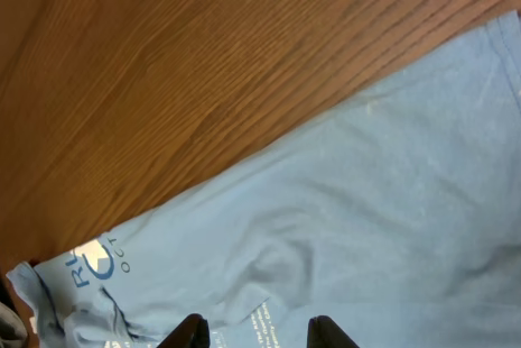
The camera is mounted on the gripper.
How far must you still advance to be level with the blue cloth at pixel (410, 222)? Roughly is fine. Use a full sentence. To be level with the blue cloth, the gripper must still advance 16 cm.
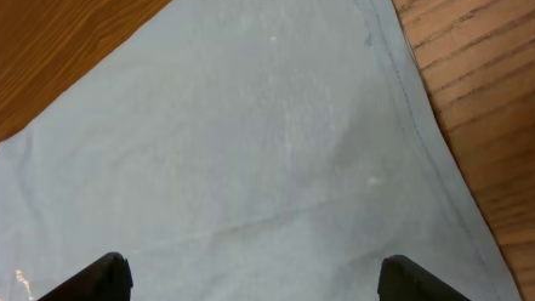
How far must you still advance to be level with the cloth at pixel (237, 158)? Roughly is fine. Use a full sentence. To be level with the cloth, the gripper must still advance 14 cm.
